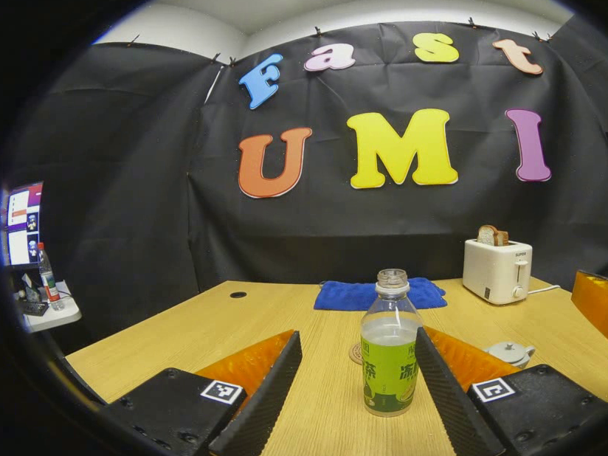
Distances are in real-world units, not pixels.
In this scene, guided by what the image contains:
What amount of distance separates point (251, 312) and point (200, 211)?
52.9 cm

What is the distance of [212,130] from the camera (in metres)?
0.868

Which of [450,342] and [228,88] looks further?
[228,88]

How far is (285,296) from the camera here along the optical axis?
0.625 meters

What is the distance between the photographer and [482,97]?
505mm

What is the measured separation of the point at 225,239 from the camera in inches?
32.63

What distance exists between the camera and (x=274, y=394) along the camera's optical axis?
0.083 metres

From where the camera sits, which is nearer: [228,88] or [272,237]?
[272,237]

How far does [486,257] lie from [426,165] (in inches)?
14.16

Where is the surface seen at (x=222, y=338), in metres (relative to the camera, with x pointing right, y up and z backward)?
(-0.173, -0.237, -0.393)

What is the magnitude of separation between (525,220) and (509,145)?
291mm

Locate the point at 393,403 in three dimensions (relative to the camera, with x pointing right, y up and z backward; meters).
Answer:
(0.075, -0.200, -0.157)

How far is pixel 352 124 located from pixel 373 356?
0.735 meters

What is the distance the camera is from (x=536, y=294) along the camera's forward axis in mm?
347

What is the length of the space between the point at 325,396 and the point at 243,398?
0.756ft

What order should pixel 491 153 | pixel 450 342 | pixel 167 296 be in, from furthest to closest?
pixel 167 296
pixel 491 153
pixel 450 342

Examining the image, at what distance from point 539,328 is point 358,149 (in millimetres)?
725

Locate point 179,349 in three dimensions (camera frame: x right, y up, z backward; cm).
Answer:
(-25.0, -24.5, -33.6)

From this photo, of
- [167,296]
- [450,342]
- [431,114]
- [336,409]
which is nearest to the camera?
[450,342]

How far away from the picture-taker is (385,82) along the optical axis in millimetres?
647

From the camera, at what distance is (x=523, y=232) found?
49.9 centimetres

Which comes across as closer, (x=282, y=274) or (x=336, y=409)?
(x=336, y=409)

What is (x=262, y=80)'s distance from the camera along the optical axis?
84.8 cm
